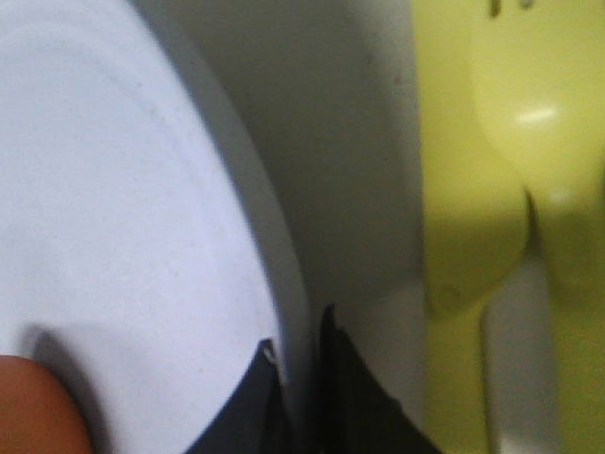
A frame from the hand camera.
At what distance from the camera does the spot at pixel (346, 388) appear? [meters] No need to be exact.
Roughly 0.09 meters from the viewpoint.
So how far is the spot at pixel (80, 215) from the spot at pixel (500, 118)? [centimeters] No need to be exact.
My estimate is 11 centimeters.
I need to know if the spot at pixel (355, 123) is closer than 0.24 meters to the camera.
yes
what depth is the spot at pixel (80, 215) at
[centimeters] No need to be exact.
Approximately 16 centimeters.
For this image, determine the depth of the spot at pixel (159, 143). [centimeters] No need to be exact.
Looks like 13 centimeters.
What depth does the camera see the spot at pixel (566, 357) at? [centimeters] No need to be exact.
Around 11 centimeters.
